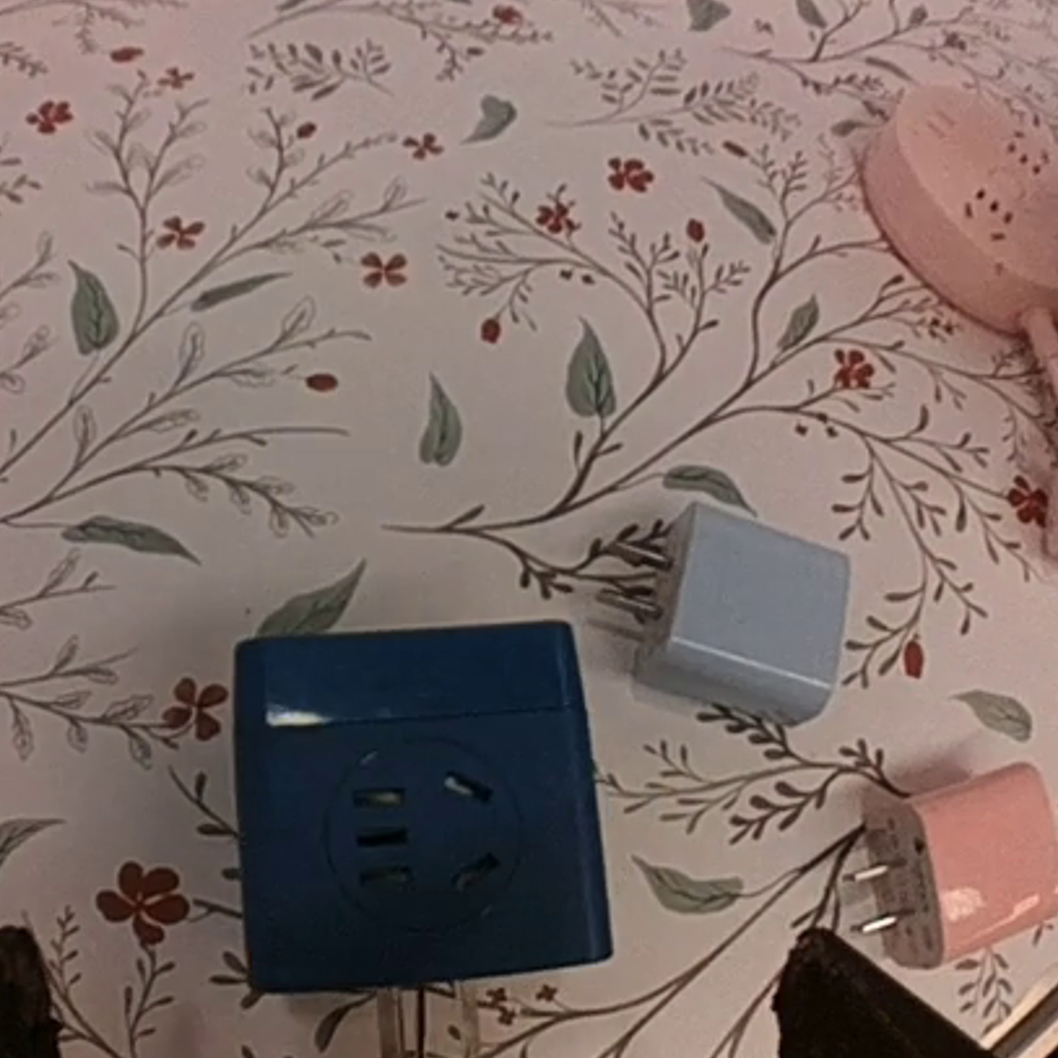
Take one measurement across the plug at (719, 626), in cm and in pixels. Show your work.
Actual size ≈ 4.2 cm
Edge pixels: (701, 698), (748, 519)
Size in pixels = √((748 - 701)² + (698 - 519)²) = 185 px
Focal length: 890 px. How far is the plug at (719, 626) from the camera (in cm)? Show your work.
Distance from the camera = focal length · actual size / size in pixels = 890 · 4.2 / 185 = 20.2 cm
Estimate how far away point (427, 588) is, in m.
0.213
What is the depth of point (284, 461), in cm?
22.3
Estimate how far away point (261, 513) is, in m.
0.217
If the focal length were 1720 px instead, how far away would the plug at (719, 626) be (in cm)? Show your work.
Distance from the camera = focal length · actual size / size in pixels = 1720 · 4.2 / 185 = 39.0 cm
